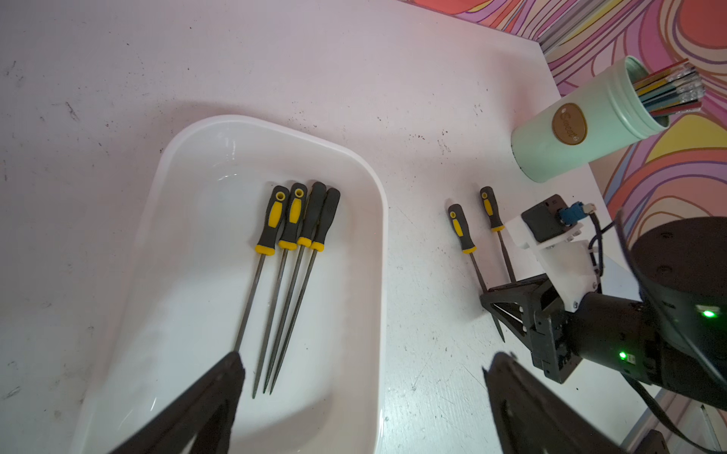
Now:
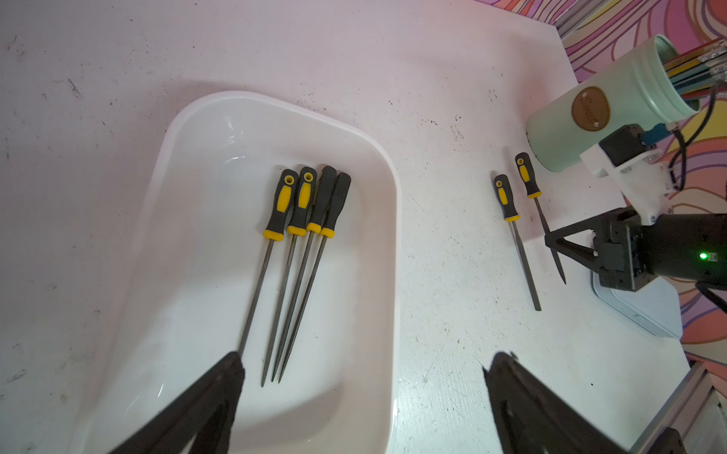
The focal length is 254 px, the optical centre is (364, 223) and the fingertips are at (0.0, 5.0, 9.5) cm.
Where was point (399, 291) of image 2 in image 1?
[386, 303]
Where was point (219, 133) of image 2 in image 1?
[212, 153]
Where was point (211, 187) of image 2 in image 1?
[204, 204]
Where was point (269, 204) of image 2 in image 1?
[261, 219]
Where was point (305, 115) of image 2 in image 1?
[296, 136]
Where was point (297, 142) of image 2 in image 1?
[288, 160]
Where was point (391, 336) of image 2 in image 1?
[378, 346]
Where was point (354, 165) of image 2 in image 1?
[343, 180]
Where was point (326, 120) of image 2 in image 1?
[315, 140]
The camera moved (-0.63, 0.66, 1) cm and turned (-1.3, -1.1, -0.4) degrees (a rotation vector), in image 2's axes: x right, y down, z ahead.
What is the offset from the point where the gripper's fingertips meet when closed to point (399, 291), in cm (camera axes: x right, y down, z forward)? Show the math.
Same point in image 1: (386, 303)
Lens distortion: small
With the camera's turn undone = (386, 303) rotated by (1.3, 1.1, 0.4) degrees = (390, 297)
Shift in x = 390 − 399 = -9 px, too small to triangulate
Depth by eye ≈ 19.9 cm
Right of the camera ≈ 2.7 cm
Down from the camera ≈ 5.0 cm
From the fingertips = (right, down, depth) − fingertips = (2.7, 5.0, 19.9) − (0.0, 5.0, 9.5) = (2.7, 0.0, 10.4) cm
Would closing now pinch that exact spot? no
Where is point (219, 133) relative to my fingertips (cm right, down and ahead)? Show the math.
Same point in image 1: (212, 153)
Lens distortion: small, but non-square pixels can throw off triangulation
Depth by eye ≈ 19.8 cm
Right of the camera ≈ -11.3 cm
Down from the camera ≈ -6.6 cm
From the fingertips = (right, down, depth) − fingertips = (-11.3, -6.6, 19.8) − (0.0, 5.0, 9.5) = (-11.3, -11.6, 10.3) cm
Would closing now pinch that exact spot? no
